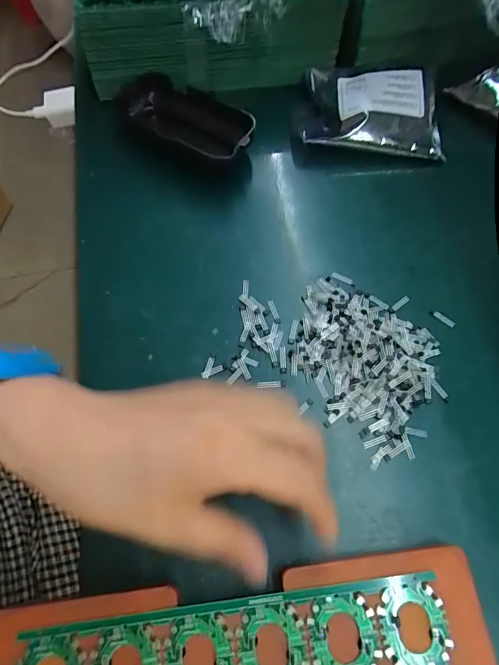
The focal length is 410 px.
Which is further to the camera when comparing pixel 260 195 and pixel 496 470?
pixel 260 195

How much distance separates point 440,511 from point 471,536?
2.0cm

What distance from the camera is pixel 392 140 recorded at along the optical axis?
0.320 meters

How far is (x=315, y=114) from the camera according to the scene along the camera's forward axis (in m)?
0.347

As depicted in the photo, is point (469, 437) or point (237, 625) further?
point (469, 437)

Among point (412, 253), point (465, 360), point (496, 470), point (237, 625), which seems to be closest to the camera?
point (237, 625)

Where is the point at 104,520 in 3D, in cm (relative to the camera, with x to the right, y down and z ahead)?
(-6.1, 7.9, 17.3)

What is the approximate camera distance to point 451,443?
0.245 meters

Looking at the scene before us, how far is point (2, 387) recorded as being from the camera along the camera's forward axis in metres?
0.194

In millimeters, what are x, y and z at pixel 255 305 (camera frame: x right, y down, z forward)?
(4, -18, 280)

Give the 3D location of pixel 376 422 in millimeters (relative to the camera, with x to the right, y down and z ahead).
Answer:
(77, 55, 248)

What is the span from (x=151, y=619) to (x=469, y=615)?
155 mm

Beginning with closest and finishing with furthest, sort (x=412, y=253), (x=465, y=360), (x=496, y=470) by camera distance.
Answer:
(x=496, y=470) → (x=465, y=360) → (x=412, y=253)

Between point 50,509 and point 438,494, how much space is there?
0.267 meters

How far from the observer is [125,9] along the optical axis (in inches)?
12.10

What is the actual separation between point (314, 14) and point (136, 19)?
139 millimetres

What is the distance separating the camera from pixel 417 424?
24.8cm

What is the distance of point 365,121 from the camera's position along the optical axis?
1.041 feet

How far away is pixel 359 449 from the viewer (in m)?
0.244

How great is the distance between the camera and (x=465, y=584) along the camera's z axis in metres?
0.204

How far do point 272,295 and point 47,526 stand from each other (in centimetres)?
23.3

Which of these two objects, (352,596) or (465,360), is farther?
(465,360)

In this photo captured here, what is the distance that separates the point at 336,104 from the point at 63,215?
1.253m
